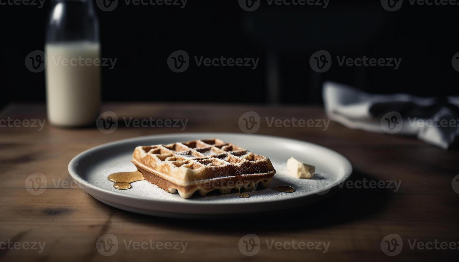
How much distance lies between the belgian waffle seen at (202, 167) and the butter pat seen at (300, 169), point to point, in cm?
10.0 cm

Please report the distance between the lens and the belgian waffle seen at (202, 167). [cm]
53.8 cm

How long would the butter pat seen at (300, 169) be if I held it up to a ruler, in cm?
2.7 cm

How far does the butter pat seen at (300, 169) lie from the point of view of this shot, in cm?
58.5 cm

